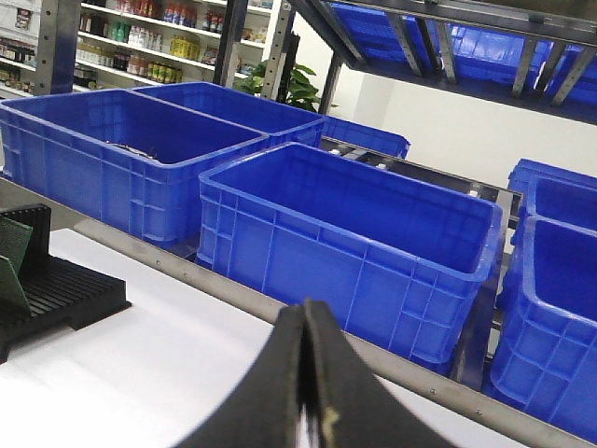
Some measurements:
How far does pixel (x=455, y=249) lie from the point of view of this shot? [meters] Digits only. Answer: 0.853
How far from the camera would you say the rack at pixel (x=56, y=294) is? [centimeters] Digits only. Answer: 57.6
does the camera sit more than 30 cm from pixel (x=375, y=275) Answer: yes
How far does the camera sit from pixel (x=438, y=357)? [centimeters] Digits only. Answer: 60.5
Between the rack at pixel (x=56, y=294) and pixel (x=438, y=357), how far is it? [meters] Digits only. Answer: 0.494
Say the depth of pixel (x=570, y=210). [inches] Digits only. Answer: 41.3
